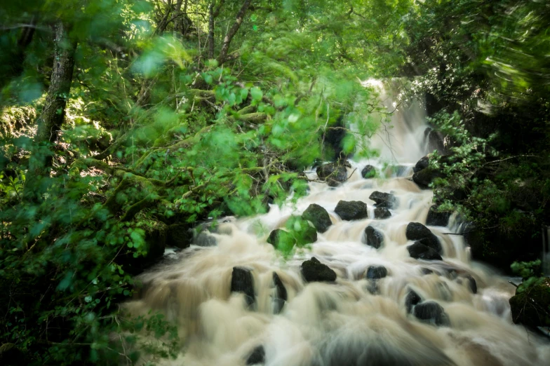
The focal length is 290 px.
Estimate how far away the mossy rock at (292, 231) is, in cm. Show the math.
Endpoints: (266, 241), (316, 228)
Actual size ≈ 39.9 cm
Size in pixels = sqrt((316 - 266)^2 + (241 - 228)^2) = 52 px
Depth = focal length * actual size / size in pixels = 290 * 39.9 / 52 = 222.5 cm
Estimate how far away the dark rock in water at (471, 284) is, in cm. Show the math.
Endpoints: (469, 275), (476, 293)
Actual size ≈ 39.8 cm
Size in pixels = sqrt((476 - 469)^2 + (293 - 275)^2) = 19 px
Depth = focal length * actual size / size in pixels = 290 * 39.8 / 19 = 607.5 cm
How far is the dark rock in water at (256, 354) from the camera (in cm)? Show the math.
Endpoints: (256, 346), (256, 364)
Actual size ≈ 26.6 cm
Size in pixels = 364 - 346 = 18 px
Depth = focal length * actual size / size in pixels = 290 * 26.6 / 18 = 428.6 cm
